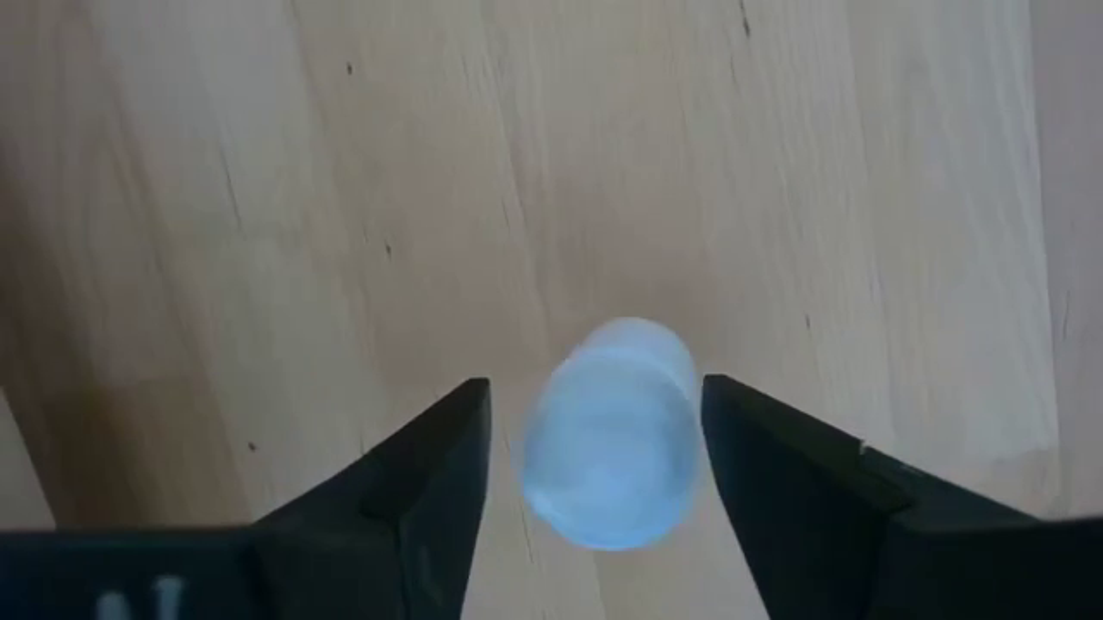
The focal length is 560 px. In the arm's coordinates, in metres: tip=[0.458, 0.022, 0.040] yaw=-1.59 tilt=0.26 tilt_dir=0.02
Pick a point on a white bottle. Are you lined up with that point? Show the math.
White bottle: at (614, 427)
Where the gripper would land: (602, 403)
Error right in the image: about 0.001 m
Error up in the image: about 0.001 m
Image right, in the arm's axes = (cos(yaw), sin(yaw)) = (cos(-1.59), sin(-1.59)) = (-0.019, -1.000)
Image up, in the arm's axes = (-sin(yaw), cos(yaw)) = (1.000, -0.019)
Move = error right * image right + error up * image up = 0.001 * (-0.019, -1.000) + 0.001 * (1.000, -0.019) = (0.001, -0.001) m
New position = tip + move = (0.458, 0.022) + (0.001, -0.001) = (0.459, 0.021) m
Length of the move = sqrt(0.001^2 + (-0.001)^2) = 0.001 m
Lined up (within 0.02 m)? 0.001 < 0.02, so yes
